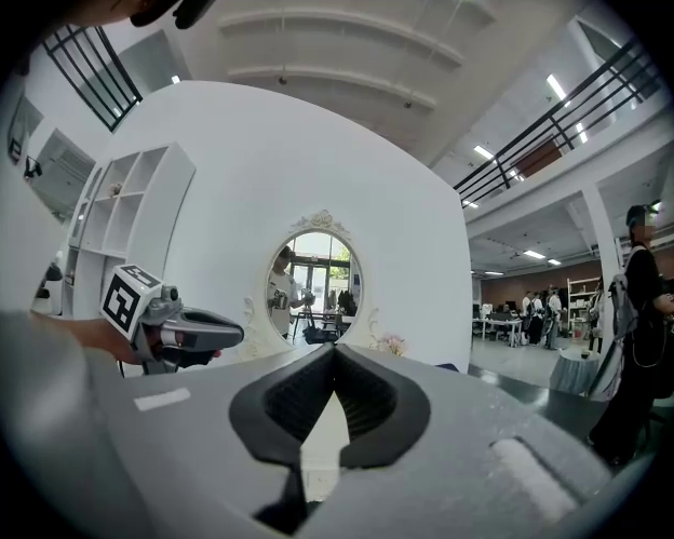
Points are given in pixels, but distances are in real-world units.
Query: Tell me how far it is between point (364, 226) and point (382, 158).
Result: 54.9 centimetres.
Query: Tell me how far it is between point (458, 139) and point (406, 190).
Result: 419.9 centimetres.
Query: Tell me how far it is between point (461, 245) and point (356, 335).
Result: 93.3 centimetres.
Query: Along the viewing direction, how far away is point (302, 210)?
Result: 75.6 centimetres.
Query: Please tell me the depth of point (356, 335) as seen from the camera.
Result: 71.3 centimetres.
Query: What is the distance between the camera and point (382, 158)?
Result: 92.7 centimetres.
